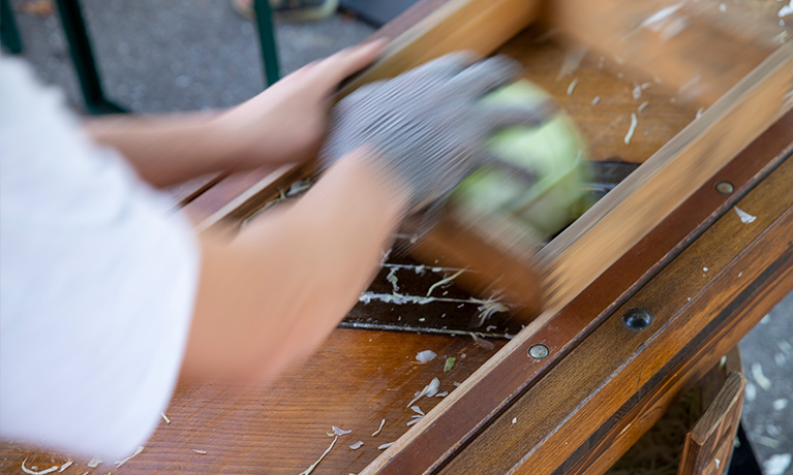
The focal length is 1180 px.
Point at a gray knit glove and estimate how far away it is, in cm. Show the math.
Position in the image: (429, 123)
Edges: (322, 152), (553, 106)
Size in the image = √((553 − 322)² + (152 − 106)²) = 236 px
Real size ≈ 20.0 cm
Depth = focal length × real size / size in the image = 1180 × 20.0 / 236 = 100.0 cm
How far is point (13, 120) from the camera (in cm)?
68.6
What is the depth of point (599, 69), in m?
1.247
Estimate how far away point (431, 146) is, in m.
0.971
